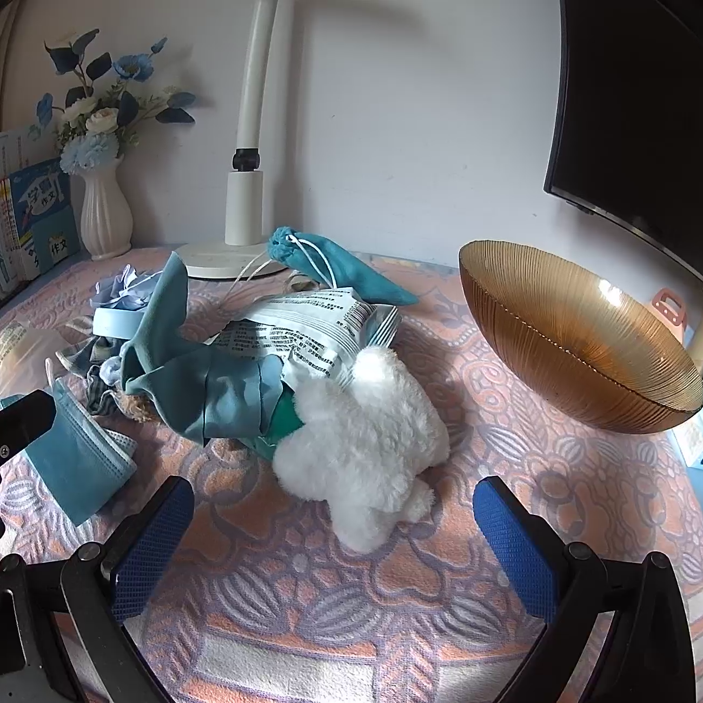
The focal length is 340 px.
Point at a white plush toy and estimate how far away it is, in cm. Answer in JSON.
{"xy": [361, 448], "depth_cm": 13.4}
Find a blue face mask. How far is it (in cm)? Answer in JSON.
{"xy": [82, 462], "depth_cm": 13.9}
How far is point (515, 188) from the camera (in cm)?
36.4
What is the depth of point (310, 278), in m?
0.260
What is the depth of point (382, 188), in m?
0.405
